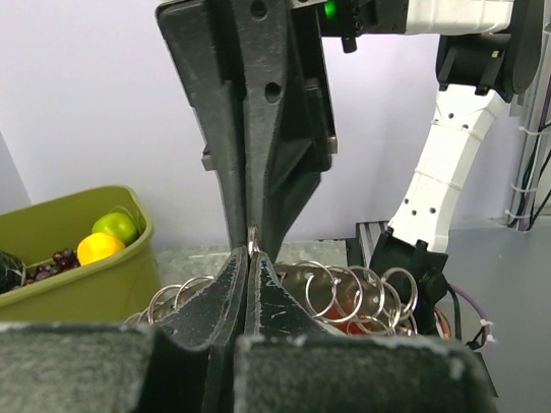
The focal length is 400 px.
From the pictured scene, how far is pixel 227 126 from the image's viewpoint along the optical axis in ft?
0.568

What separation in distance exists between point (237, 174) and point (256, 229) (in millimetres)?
25

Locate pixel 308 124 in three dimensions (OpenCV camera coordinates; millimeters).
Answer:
(16, -41, 199)

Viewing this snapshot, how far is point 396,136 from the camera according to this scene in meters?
0.742

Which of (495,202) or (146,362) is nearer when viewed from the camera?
(146,362)

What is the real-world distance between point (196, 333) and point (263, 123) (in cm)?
11.1

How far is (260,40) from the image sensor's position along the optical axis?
0.534ft

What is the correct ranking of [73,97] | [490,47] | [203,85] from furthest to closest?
[73,97], [490,47], [203,85]

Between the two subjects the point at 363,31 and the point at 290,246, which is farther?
the point at 290,246

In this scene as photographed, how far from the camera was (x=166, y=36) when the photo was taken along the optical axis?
17.1 centimetres

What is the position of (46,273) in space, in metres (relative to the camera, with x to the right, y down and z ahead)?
(-0.370, 0.107, 0.629)

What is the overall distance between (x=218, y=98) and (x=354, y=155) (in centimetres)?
61.6

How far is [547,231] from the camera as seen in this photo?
734mm

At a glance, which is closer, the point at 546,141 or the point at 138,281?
the point at 138,281

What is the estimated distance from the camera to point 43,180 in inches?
33.21

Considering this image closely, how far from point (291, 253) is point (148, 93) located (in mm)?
402

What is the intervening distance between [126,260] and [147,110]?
34.7 cm

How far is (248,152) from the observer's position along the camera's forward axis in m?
0.172

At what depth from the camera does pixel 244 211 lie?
171 mm

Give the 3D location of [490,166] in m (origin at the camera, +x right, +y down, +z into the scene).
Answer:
(0.401, -0.075, 0.746)

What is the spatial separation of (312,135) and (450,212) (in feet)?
1.094

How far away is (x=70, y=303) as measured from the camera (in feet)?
1.648

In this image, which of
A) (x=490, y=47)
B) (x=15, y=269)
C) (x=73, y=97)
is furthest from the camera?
(x=73, y=97)
